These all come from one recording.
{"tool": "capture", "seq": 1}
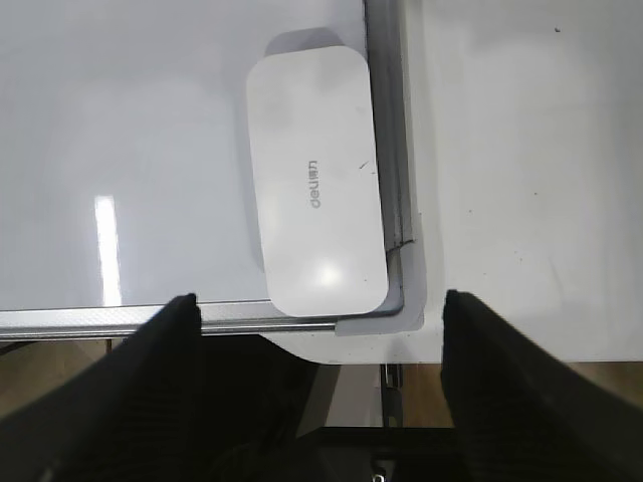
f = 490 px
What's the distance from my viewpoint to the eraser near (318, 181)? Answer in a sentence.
From where the picture was taken, the eraser near (318, 181) is about 23.5 cm away.
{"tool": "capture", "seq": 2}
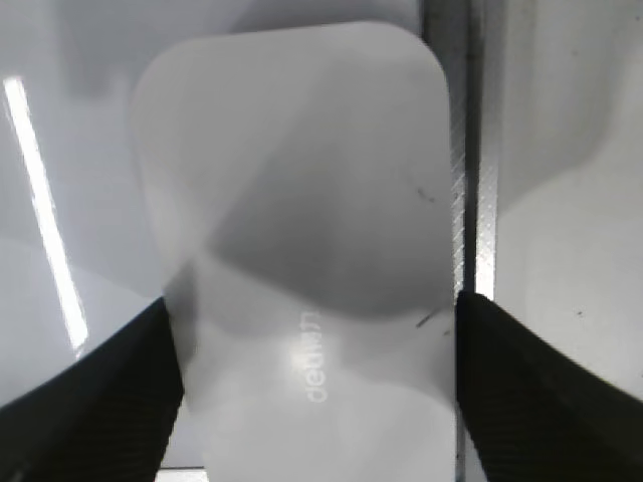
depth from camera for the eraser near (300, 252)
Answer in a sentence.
The estimated depth of the eraser near (300, 252) from the camera is 10.0 cm.
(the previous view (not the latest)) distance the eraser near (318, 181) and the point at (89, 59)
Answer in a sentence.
Taking depth into account, the eraser near (318, 181) and the point at (89, 59) are 15.9 cm apart.
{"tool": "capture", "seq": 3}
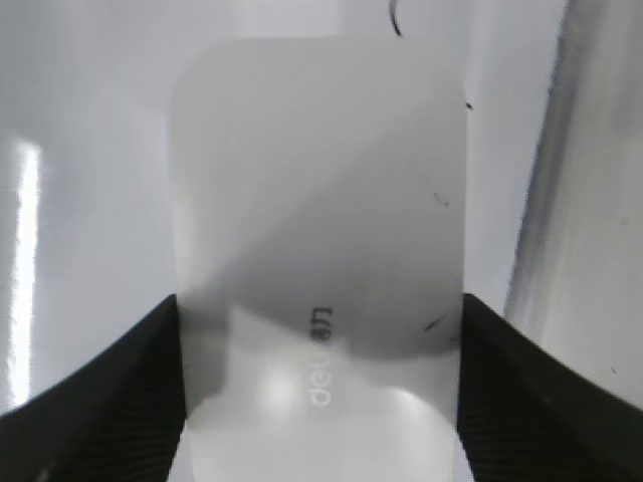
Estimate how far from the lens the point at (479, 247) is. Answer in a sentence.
The point at (479, 247) appears at a camera distance of 28.4 cm.
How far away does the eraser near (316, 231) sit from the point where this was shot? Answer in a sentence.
Looking through the camera, the eraser near (316, 231) is about 10.1 cm away.
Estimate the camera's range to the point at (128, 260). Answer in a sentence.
The z-distance from the camera to the point at (128, 260) is 28.6 cm.
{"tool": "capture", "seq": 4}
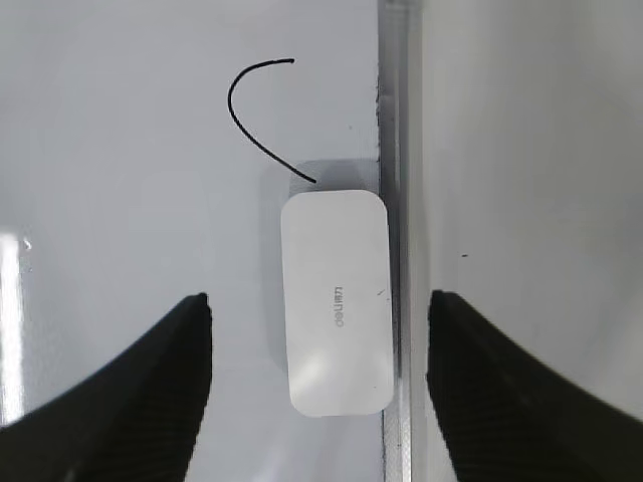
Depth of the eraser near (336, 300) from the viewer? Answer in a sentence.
The estimated depth of the eraser near (336, 300) from the camera is 28.3 cm.
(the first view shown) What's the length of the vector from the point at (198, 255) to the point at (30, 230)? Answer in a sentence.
Measured point to point, the point at (198, 255) and the point at (30, 230) are 10.7 cm apart.
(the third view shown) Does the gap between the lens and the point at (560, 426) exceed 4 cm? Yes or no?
Yes
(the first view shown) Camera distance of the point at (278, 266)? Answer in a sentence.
From the lens, the point at (278, 266) is about 24.4 cm away.
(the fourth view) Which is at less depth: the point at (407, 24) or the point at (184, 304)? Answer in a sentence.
From the camera's viewpoint, the closer of the point at (407, 24) and the point at (184, 304) is the point at (184, 304).
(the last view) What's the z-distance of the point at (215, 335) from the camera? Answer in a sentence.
From the look of it, the point at (215, 335) is 31.4 cm from the camera.
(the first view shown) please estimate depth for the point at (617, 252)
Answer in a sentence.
The depth of the point at (617, 252) is 26.0 cm.
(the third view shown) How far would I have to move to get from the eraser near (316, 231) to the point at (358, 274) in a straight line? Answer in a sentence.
The straight-line distance between the eraser near (316, 231) and the point at (358, 274) is 1.2 cm.
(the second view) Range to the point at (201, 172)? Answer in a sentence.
Along the camera's viewing axis, the point at (201, 172) is 9.9 cm out.
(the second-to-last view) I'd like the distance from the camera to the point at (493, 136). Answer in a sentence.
The point at (493, 136) has a depth from the camera of 27.2 cm.
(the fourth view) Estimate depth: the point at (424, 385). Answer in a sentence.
The point at (424, 385) appears at a camera distance of 32.5 cm.
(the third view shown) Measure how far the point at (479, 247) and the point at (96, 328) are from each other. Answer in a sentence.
Going straight from the point at (479, 247) to the point at (96, 328) covers 22.9 cm.
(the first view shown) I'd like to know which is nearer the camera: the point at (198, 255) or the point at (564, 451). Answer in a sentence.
Between the point at (198, 255) and the point at (564, 451), the one more in the foreground is the point at (564, 451).
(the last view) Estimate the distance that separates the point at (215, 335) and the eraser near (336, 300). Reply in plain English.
Straight-line distance, the point at (215, 335) to the eraser near (336, 300): 8.7 cm.
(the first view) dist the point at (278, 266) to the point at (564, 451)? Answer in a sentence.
The distance from the point at (278, 266) to the point at (564, 451) is 18.6 cm.
